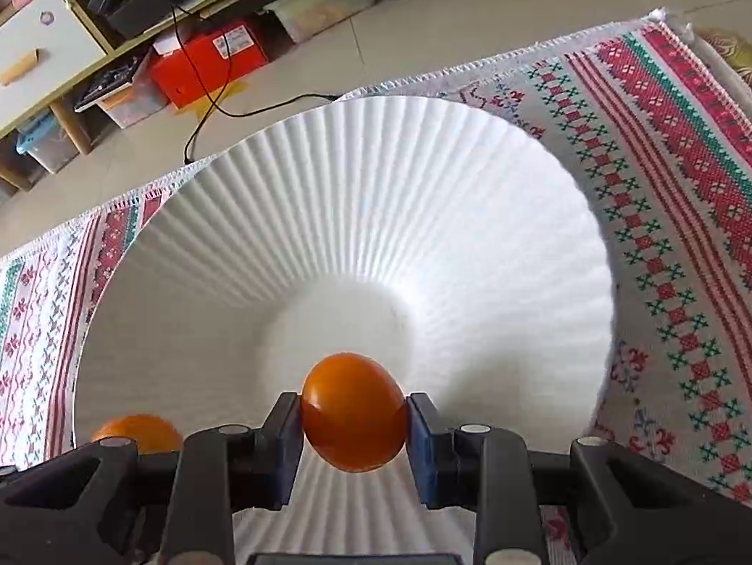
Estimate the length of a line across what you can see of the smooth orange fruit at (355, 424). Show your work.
Physical size ≈ 3.2 cm
Opposite edges: (343, 352), (363, 471)
Apparent size = sqrt((363 - 343)^2 + (471 - 352)^2) = 121 px
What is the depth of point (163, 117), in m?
1.094
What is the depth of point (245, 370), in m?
0.222
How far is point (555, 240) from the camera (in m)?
0.166
